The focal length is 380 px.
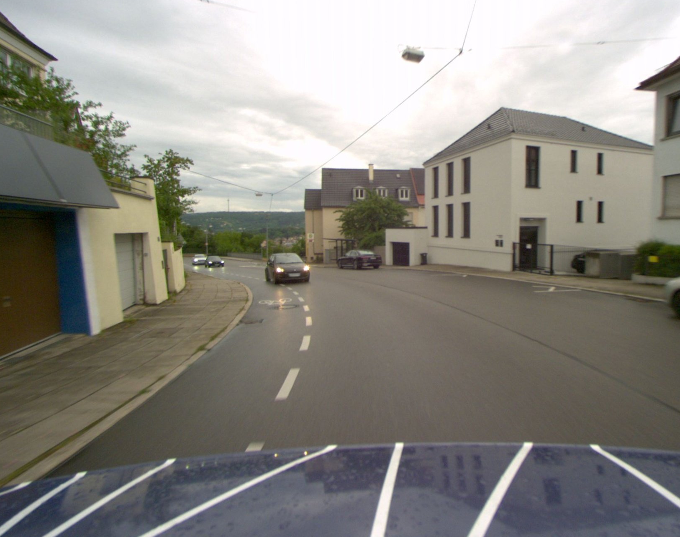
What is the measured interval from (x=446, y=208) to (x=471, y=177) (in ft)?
12.4

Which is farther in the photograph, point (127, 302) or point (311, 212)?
point (311, 212)

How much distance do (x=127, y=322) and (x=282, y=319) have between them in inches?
145

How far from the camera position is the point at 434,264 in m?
28.4

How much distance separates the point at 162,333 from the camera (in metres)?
8.77

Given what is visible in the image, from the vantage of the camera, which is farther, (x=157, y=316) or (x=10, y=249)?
(x=157, y=316)

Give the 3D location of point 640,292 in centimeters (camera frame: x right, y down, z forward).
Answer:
(980, 82, 1097)

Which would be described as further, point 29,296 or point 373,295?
point 373,295

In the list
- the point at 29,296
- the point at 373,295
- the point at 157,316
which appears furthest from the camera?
the point at 373,295

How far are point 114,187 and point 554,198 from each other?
2030cm

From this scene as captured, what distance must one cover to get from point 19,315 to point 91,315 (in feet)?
4.29

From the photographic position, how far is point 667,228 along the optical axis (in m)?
12.4

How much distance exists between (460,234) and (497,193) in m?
4.55

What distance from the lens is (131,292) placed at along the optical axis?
11633mm

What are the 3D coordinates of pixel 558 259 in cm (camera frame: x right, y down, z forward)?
(1293, -53, 2049)

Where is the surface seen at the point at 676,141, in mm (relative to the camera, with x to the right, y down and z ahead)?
(12260, -4614, 11815)

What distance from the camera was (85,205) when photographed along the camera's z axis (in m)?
7.28

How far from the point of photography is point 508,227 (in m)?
19.7

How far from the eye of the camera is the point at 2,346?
6646 millimetres

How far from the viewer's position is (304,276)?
18712 mm

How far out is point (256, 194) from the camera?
36524mm

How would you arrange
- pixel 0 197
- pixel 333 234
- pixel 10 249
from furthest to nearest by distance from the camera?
pixel 333 234, pixel 10 249, pixel 0 197

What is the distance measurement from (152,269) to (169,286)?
1.59 m
